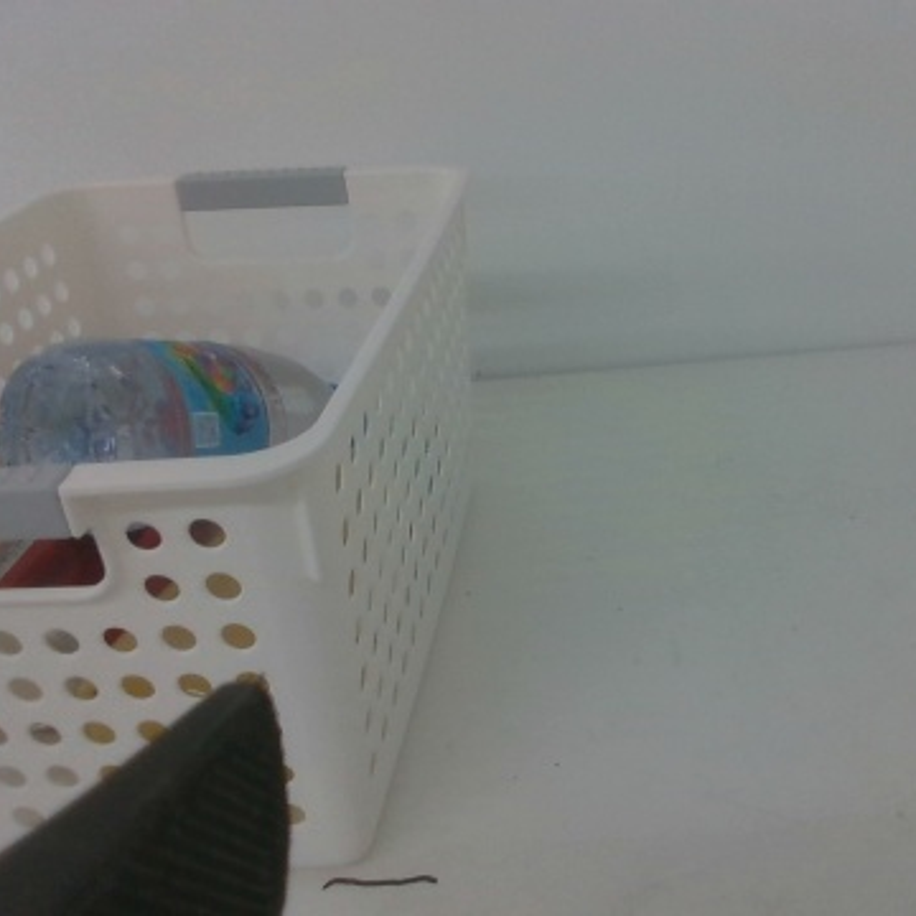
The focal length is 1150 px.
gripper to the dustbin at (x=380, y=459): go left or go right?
left
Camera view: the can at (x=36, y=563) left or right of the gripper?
left
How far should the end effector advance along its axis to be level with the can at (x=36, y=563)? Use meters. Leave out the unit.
0.184
